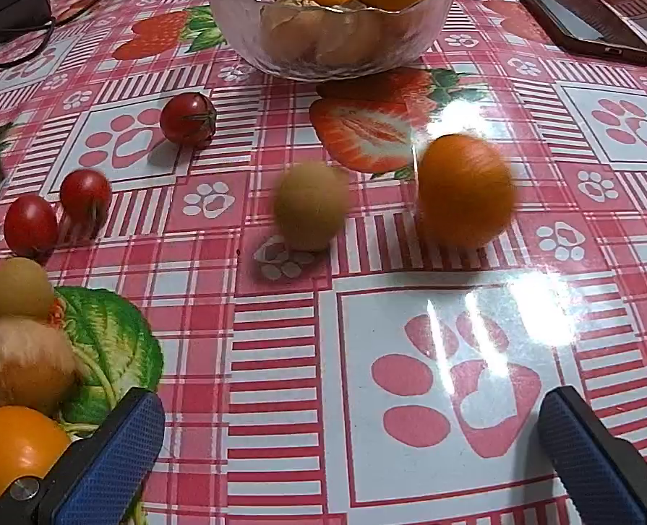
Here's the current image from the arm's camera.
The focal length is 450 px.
Input: Tell me how far it is between the spot at (149, 286) and the spot at (291, 428). (in cm) Round it.
Output: 7
Input: what's the gap in depth from the spot at (100, 484) to the spot at (403, 460)
(in cm) Round it.
Output: 3
Input: Please determine whether the spot at (291, 428) is closer to the camera than the spot at (341, 85). (yes/no)
Output: yes
Input: Taking 5 cm as the threshold, is the spot at (305, 430) beyond it from the camera? (yes/no)
Output: yes
Input: Guess how far the spot at (501, 109) is from the lens. (in cm) Round it.
Output: 18
Input: Guess how far the spot at (149, 286) is from the lens. (in cm) Round it.
Output: 14
Input: How far is the spot at (305, 430) located from the spot at (100, 484) (cm)? Round it.
Output: 5
Input: How far is the spot at (501, 109) to the spot at (341, 85) (cm)? Round it.
Output: 8
